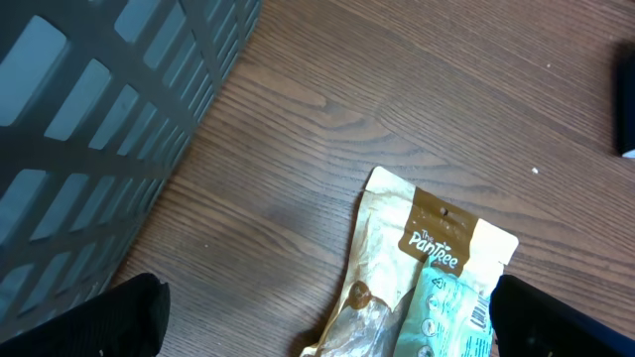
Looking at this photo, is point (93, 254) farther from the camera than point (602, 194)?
No.

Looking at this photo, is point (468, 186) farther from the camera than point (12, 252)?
Yes.

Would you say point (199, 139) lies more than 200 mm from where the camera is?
Yes.

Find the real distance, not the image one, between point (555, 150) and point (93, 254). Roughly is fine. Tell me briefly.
Roughly 407 mm.

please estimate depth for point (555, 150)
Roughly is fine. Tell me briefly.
Roughly 323 mm from the viewpoint.

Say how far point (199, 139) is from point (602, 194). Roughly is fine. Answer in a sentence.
They're about 401 mm apart.

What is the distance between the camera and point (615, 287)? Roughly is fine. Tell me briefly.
Around 321 mm.

